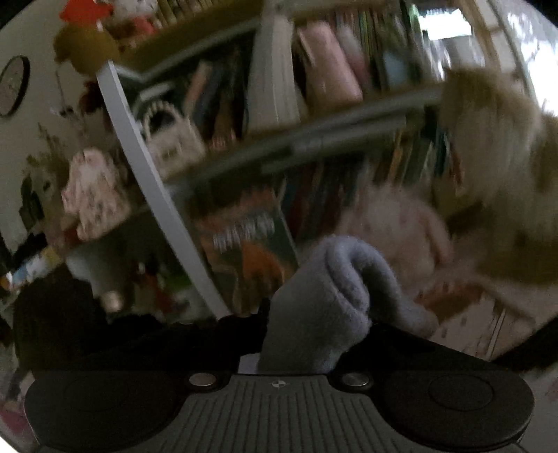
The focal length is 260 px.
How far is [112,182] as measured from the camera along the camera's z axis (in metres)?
0.45

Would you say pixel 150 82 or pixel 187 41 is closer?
pixel 187 41

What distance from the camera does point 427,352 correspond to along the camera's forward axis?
0.218ft

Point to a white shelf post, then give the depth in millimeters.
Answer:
(153, 195), 445 millimeters

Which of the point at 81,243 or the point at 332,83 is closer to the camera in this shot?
the point at 332,83

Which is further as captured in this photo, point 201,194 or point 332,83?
point 201,194

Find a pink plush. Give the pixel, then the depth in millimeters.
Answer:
(398, 223), 400 millimeters

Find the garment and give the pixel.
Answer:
(328, 296)

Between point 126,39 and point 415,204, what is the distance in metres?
0.66

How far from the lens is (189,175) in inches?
18.35

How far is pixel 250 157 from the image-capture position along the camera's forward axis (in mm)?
497

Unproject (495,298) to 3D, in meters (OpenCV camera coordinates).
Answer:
(0.327, 0.089, 0.291)

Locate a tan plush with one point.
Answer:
(506, 167)

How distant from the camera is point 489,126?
272 mm

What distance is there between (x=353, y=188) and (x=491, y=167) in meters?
0.29

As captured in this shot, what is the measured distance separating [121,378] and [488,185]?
0.48 metres

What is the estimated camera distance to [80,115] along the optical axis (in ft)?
1.79

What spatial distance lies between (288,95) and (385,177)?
0.929 ft

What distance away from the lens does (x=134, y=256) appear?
2.432 ft

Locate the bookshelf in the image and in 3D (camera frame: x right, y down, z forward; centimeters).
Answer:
(279, 146), at (-0.2, -17.4, 46.5)

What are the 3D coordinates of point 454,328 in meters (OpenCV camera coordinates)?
(0.245, 0.124, 0.293)

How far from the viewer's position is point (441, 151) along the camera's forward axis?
1.646 feet
